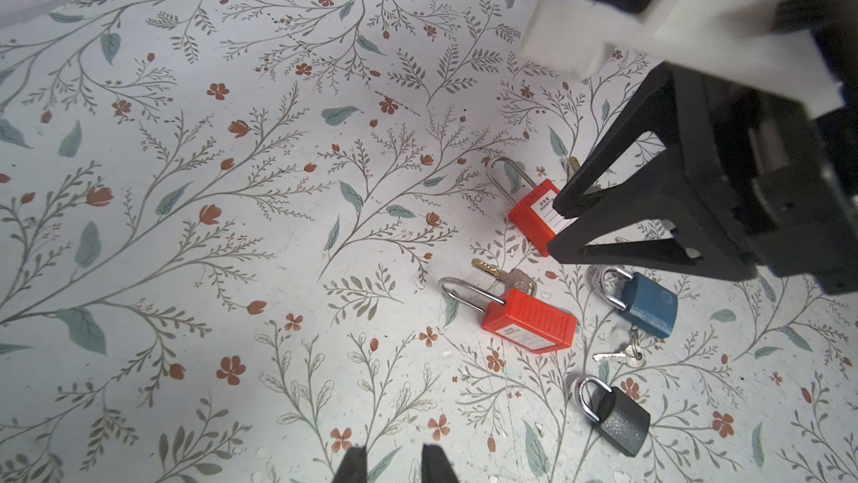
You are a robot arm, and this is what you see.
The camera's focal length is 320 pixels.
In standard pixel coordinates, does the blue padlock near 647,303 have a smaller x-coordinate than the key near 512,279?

no

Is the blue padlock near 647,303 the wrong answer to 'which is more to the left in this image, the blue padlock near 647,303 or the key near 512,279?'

yes

